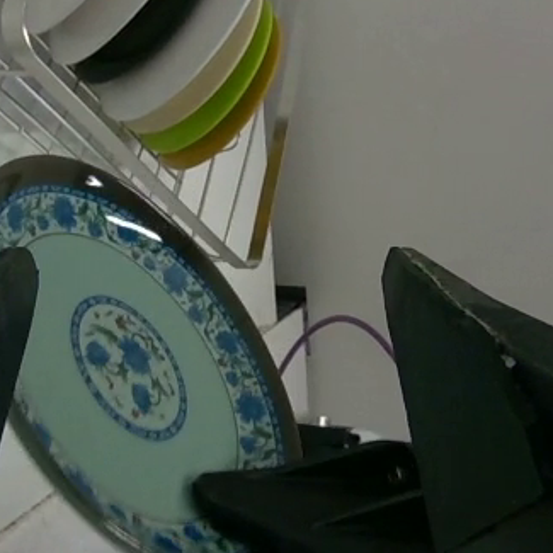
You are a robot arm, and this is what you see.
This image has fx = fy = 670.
Right now, the teal plate @ (148,390) is 0.083 meters from the gripper tips.
In the photo, the yellow plate @ (244,111) is found to the right of the gripper.
Only counting the approach direction, the yellow plate @ (244,111) is forward of the fingertip plane by 0.243 meters.
